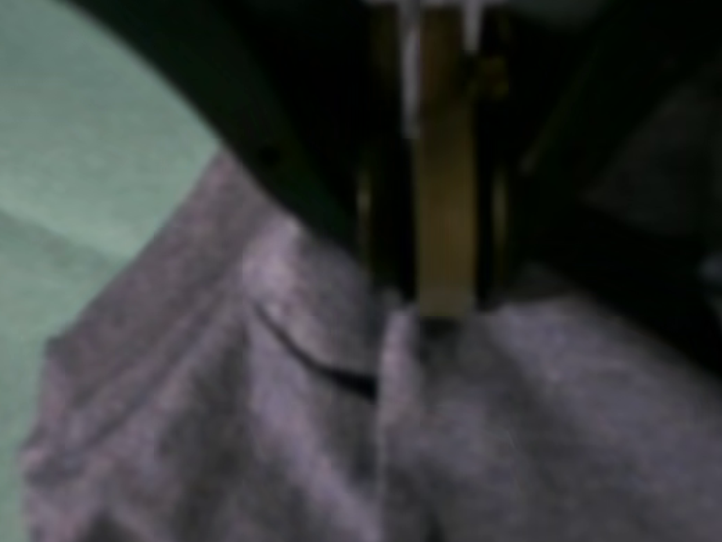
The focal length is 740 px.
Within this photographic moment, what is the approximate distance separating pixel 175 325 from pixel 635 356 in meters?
0.091

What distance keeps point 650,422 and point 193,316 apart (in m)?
0.089

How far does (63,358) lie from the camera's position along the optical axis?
0.170 metres

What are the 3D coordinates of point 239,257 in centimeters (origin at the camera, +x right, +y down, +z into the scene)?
(-2.5, -0.3, 15.2)

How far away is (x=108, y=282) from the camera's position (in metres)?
0.177

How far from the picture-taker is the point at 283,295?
14.2 cm

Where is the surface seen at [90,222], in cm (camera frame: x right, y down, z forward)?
(-6.2, -1.2, 17.8)

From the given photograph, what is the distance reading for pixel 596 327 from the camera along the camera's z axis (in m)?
0.125

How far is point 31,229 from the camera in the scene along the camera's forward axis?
0.183 m

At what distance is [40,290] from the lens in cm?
18.2

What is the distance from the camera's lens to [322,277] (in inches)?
5.45

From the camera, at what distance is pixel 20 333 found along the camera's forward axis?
18.4 cm

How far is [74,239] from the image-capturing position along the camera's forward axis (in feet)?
0.588

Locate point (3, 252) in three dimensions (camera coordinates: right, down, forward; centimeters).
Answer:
(-8.4, -0.5, 18.5)
